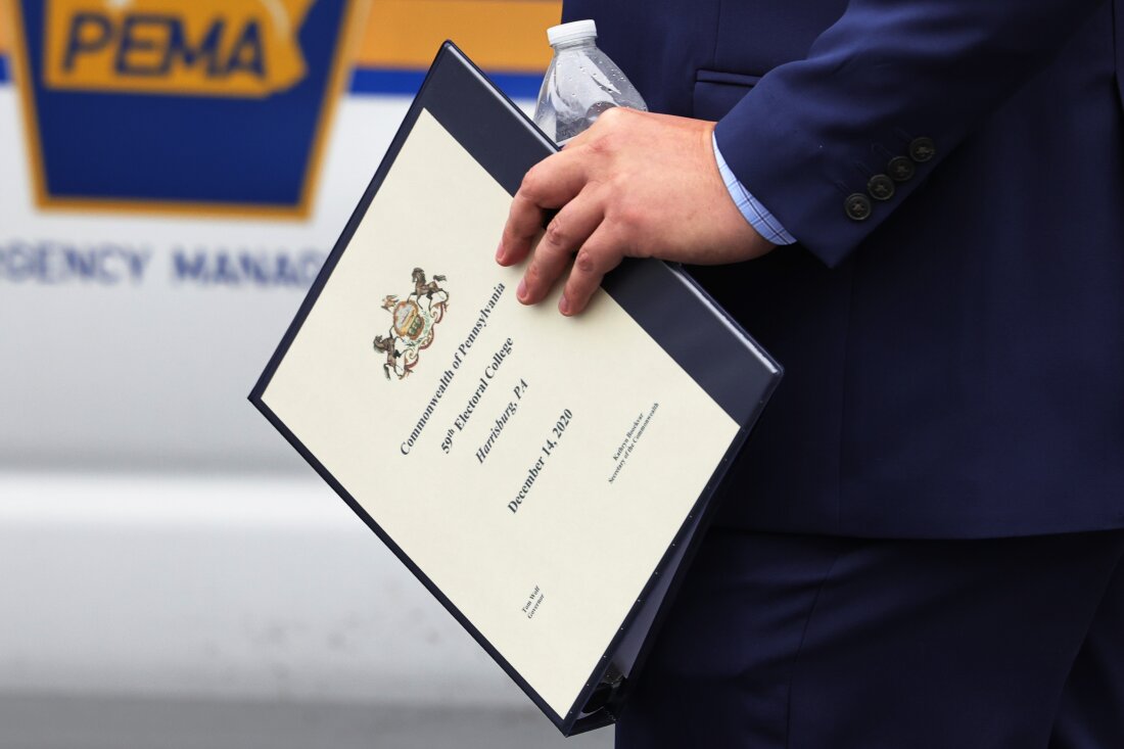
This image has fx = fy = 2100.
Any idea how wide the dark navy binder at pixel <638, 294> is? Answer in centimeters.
~24.7 cm.
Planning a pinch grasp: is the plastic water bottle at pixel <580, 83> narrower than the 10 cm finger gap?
Yes.
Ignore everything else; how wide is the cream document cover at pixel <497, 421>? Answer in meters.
~0.190 m.
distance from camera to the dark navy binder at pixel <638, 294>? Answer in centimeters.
~116.8 cm.
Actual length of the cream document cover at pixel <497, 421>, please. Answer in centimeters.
~27.9 cm.
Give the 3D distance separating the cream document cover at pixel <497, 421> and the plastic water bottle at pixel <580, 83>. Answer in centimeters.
~21.1 cm.
